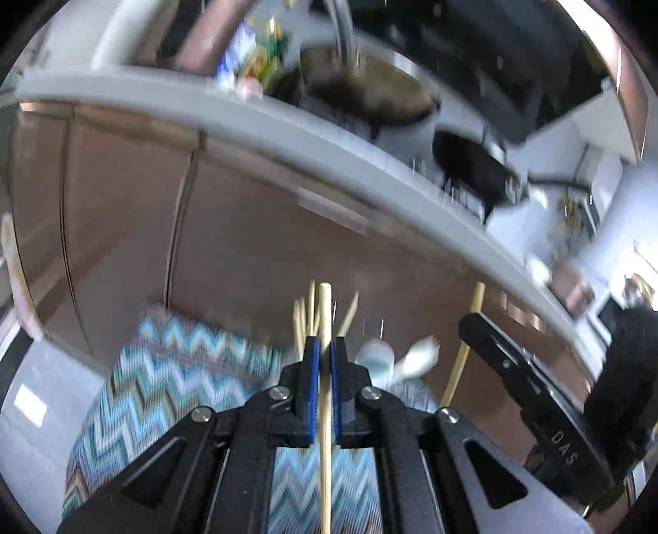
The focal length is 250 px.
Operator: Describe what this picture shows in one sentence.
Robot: A black robot gripper holds a thin wooden stick in a kitchen, with spoons, more sticks and a blue zigzag-patterned cloth beyond it, and pans on a stove along a curved-looking counter.
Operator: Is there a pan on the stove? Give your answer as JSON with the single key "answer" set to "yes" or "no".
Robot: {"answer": "yes"}
Operator: Please compute the straight-line distance between point x=505, y=180 and the pale spoon seen at x=376, y=355. Measure in millimeters. Just the number.
Robot: 483
Operator: Taking point x=355, y=412 as the closer one, how much farther is the pale spoon seen at x=376, y=355 in millimeters? Just the number.
Robot: 261
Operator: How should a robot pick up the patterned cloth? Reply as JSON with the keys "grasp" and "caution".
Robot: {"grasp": "pinch a loose fold or edge of the fabric between the fingers", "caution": "avoid catching the utensils nearby when lifting it"}
